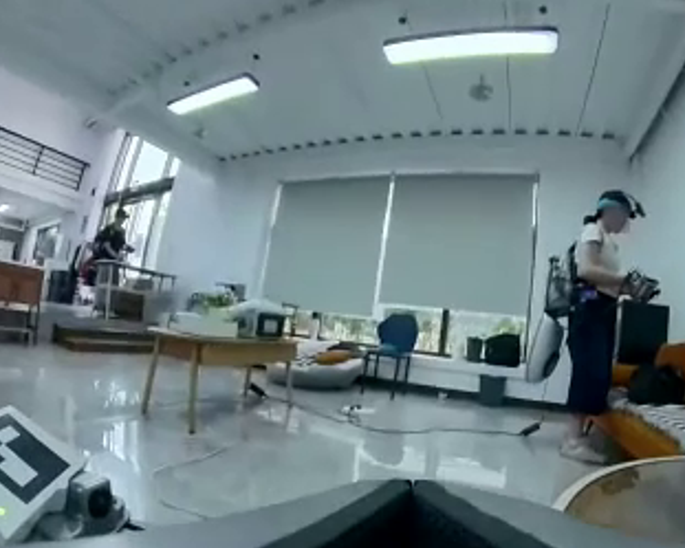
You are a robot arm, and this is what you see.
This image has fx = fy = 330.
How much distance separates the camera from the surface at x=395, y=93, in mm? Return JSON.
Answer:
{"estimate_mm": 3177}
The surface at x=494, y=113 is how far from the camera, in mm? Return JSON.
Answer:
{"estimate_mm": 3050}
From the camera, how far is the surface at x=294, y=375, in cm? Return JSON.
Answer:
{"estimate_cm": 293.4}
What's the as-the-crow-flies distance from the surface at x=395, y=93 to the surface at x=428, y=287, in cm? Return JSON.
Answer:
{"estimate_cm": 206.9}
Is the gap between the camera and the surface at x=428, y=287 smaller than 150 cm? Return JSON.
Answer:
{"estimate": false}
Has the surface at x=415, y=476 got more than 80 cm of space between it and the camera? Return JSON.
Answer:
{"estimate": true}
